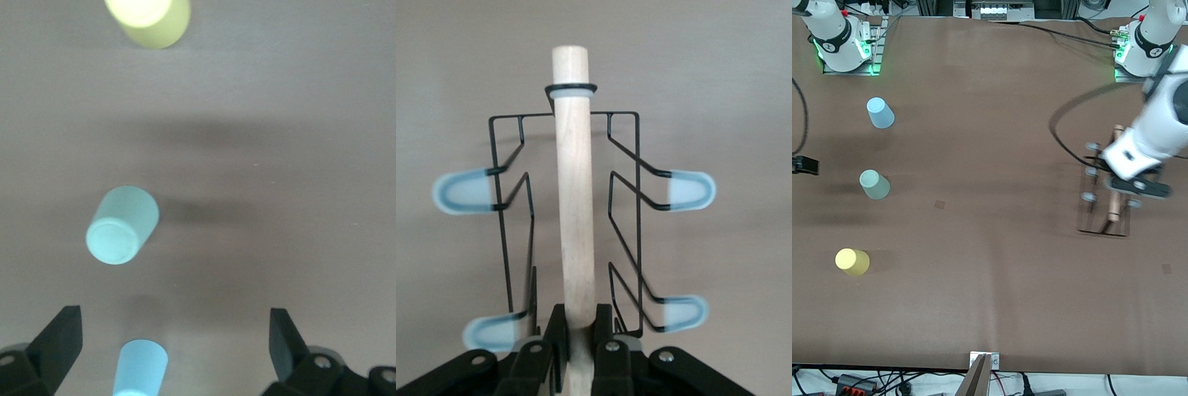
Need depth of the rod at <574, 190> from the camera.
=> 0.13 meters from the camera.
What is the Euclidean distance between the surface at <712, 287> and the rod at <574, 190>?
=> Close to 0.35 meters.
I'd like the distance from the camera to the surface at <461, 264>.
=> About 0.41 meters from the camera.
How far off is the surface at <751, 46> from whoever took this picture?
=> It's roughly 0.36 meters from the lens.
